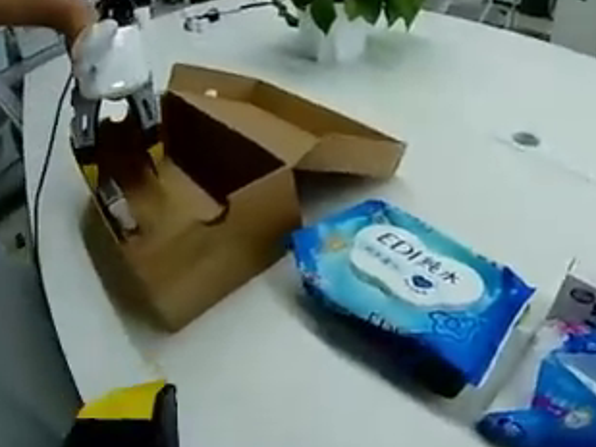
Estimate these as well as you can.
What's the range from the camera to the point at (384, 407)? ~25.9 cm
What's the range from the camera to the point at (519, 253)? ~34.1 cm
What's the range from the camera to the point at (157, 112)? ~44.5 cm
